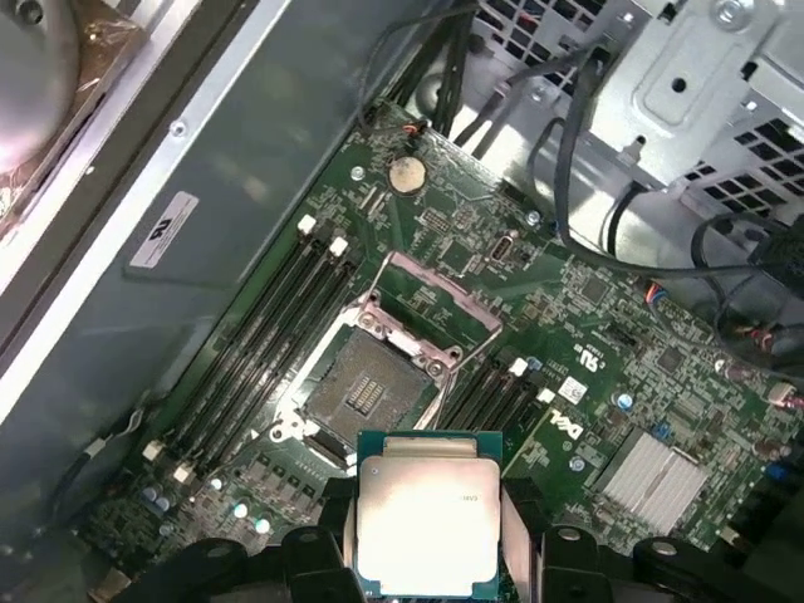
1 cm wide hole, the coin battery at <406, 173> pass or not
no
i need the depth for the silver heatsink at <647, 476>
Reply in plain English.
The camera is 27.0 cm from the silver heatsink at <647, 476>.
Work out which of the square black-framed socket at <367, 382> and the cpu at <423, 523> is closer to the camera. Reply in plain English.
Going with the cpu.
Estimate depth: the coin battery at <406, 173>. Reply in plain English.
The depth is 27.4 cm.
